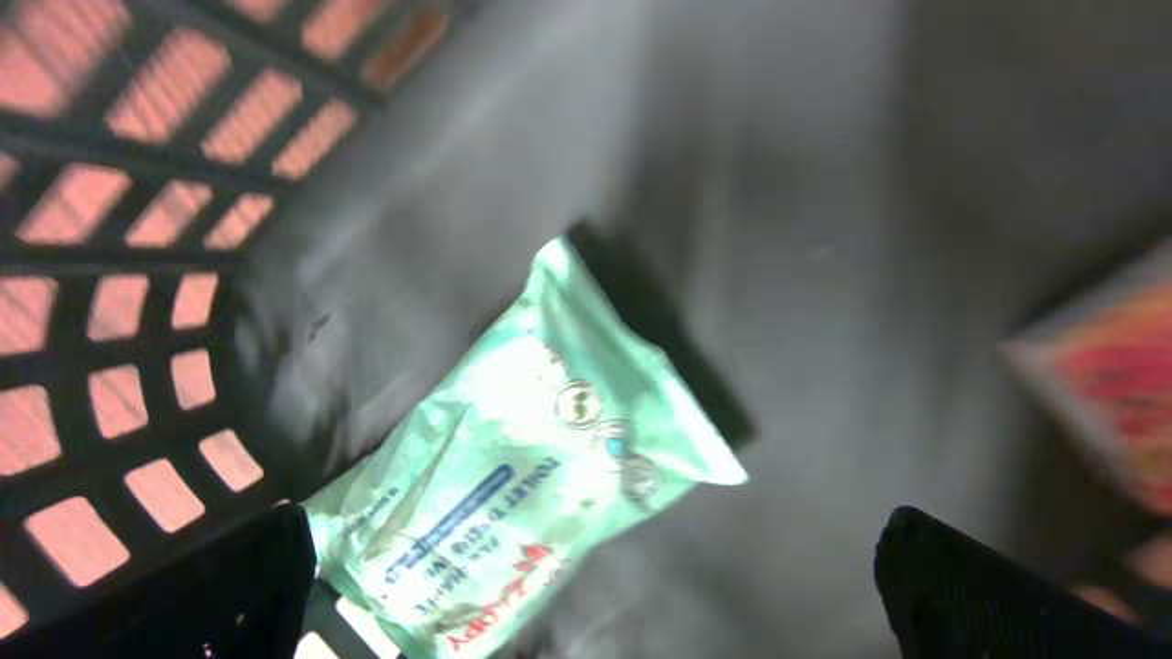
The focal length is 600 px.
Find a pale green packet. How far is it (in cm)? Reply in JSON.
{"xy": [559, 438], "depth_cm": 16.7}
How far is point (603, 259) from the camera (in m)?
0.18
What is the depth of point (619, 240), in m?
0.18
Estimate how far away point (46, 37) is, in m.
0.10
